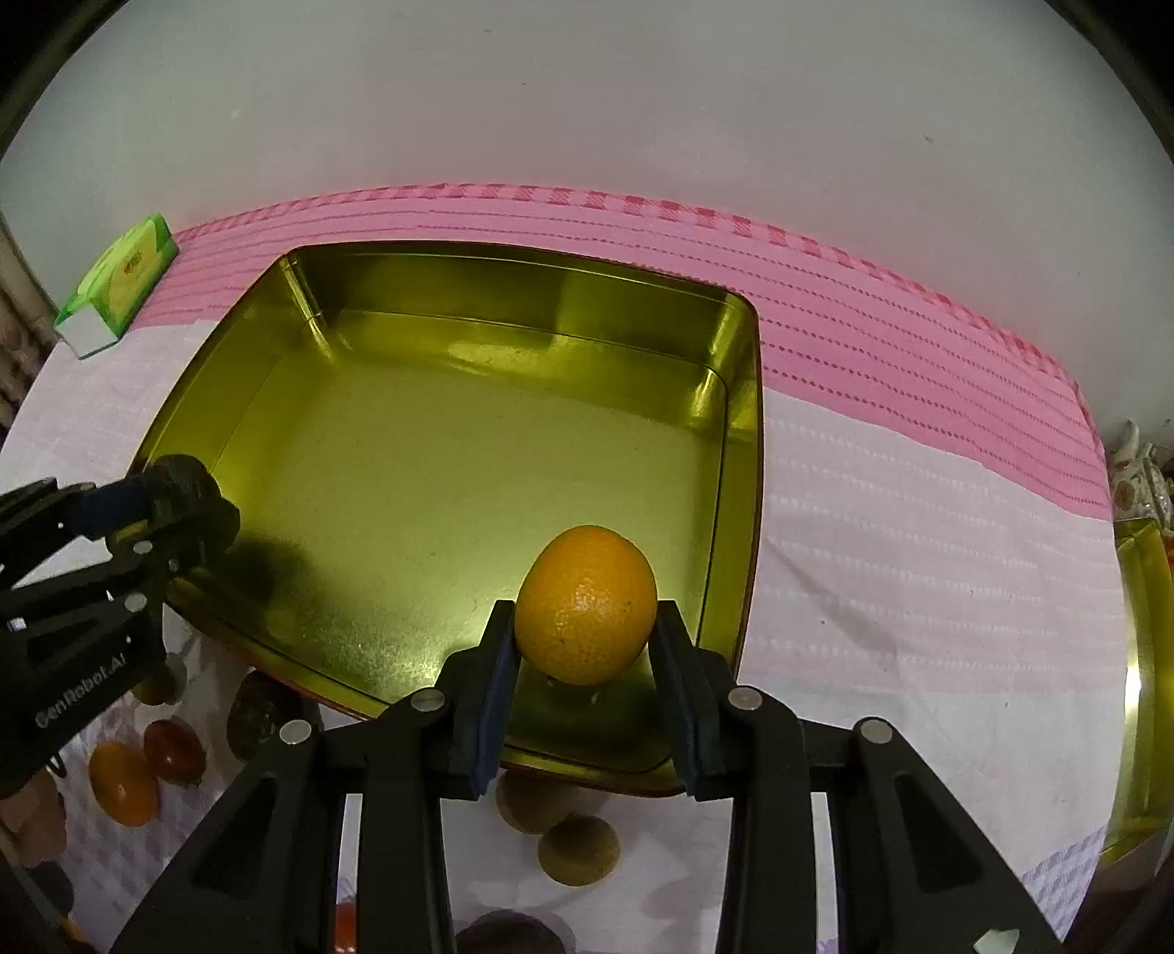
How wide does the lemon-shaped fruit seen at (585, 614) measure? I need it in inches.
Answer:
1.3 inches.
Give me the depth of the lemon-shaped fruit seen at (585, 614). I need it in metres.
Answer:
0.099 metres.
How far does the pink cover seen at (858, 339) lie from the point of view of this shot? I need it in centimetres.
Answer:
22.0 centimetres.
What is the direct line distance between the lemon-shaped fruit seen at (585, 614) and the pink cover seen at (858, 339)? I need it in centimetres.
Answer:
23.5 centimetres.
